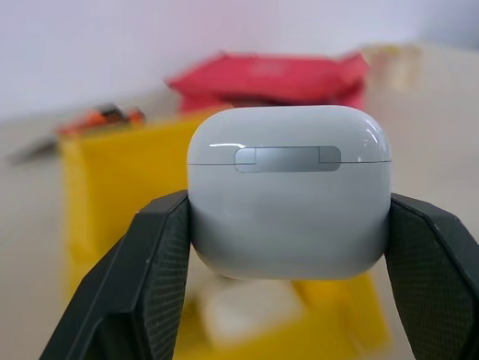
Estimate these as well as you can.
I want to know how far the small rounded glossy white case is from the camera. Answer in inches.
3.5
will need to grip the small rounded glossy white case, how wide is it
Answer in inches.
2.0
